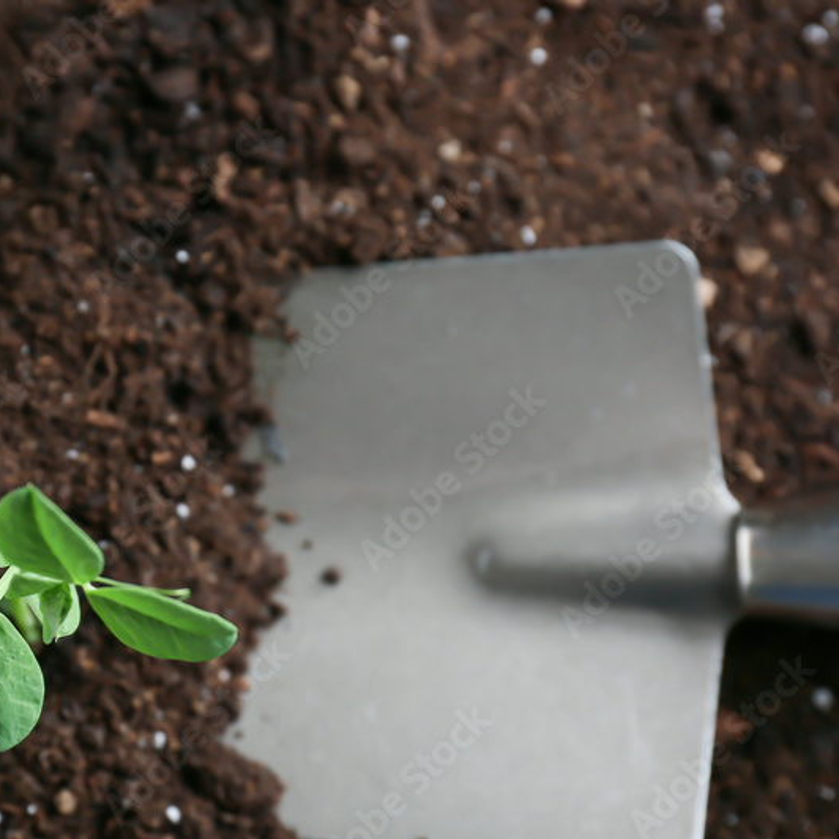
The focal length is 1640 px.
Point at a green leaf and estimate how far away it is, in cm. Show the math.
Position in the image: (161, 623)
Endpoints: (89, 600), (231, 645)
Size in pixels = √((231 − 89)² + (645 − 600)²) = 149 px
Actual size ≈ 2.0 cm
Distance from the camera = focal length × actual size ÷ size in pixels = 1640 × 2.0 ÷ 149 = 22.0 cm
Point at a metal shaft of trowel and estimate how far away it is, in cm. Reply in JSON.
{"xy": [816, 559], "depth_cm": 26.8}
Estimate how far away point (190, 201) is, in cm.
28.9
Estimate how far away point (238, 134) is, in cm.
29.3
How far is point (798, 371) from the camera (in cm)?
30.2
